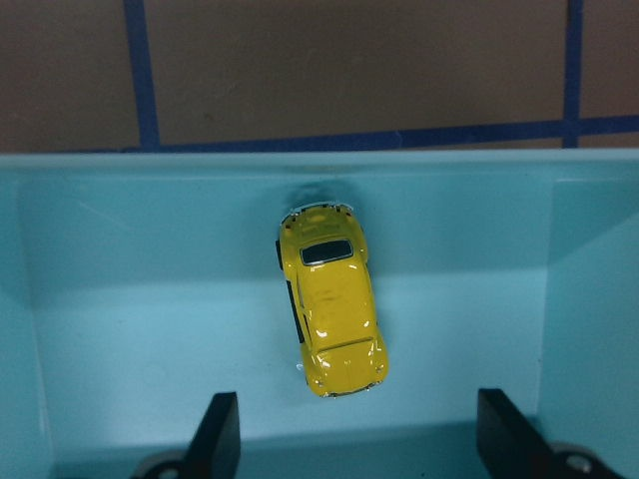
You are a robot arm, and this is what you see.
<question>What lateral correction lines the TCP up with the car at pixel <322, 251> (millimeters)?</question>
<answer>11 mm left</answer>
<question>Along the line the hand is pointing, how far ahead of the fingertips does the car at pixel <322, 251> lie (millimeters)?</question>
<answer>60 mm</answer>
